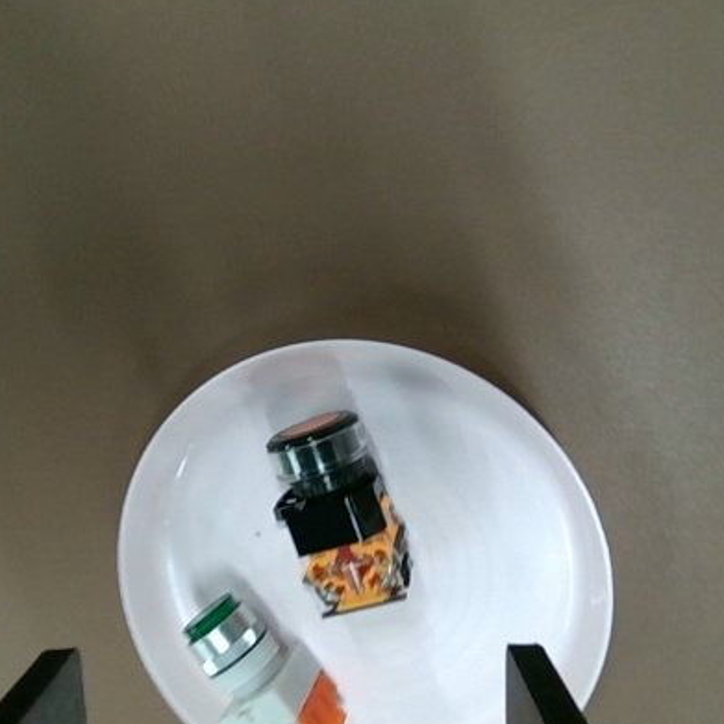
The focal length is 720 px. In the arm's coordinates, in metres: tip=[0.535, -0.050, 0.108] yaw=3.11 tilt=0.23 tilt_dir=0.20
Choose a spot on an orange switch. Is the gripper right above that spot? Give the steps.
Orange switch: pixel (337, 515)
Spot straight below the gripper: (363, 529)
Error right in the picture: about -0.009 m
Error up in the picture: about 0.005 m
Picture right, in the arm's axes = (cos(yaw), sin(yaw)) = (cos(3.11), sin(3.11)) = (-1.000, 0.032)
Picture up, in the arm's axes = (-sin(yaw), cos(yaw)) = (-0.032, -1.000)
Move = error right * picture right + error up * picture up = -0.009 * (-1.000, 0.032) + 0.005 * (-0.032, -1.000) = (0.009, -0.005) m
Target = tip + move = (0.535, -0.050) + (0.009, -0.005) = (0.544, -0.055) m
Length of the move = sqrt(0.009^2 + (-0.005)^2) = 0.010 m
Lined up (within 0.02 m)? 0.010 < 0.02, so yes
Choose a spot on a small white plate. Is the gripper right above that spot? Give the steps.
Small white plate: pixel (502, 561)
Spot straight below the gripper: (363, 529)
Error right in the picture: about 0.048 m
Error up in the picture: about -0.019 m
Picture right, in the arm's axes = (cos(yaw), sin(yaw)) = (cos(3.11), sin(3.11)) = (-1.000, 0.032)
Picture up, in the arm's axes = (-sin(yaw), cos(yaw)) = (-0.032, -1.000)
Move = error right * picture right + error up * picture up = 0.048 * (-1.000, 0.032) + (-0.019) * (-0.032, -1.000) = (-0.047, 0.021) m
Target = tip + move = (0.535, -0.050) + (-0.047, 0.021) = (0.488, -0.029) m
Length of the move = sqrt((-0.047)^2 + 0.021^2) = 0.051 m
Lined up (within 0.02 m)? 0.051 >= 0.02, so no
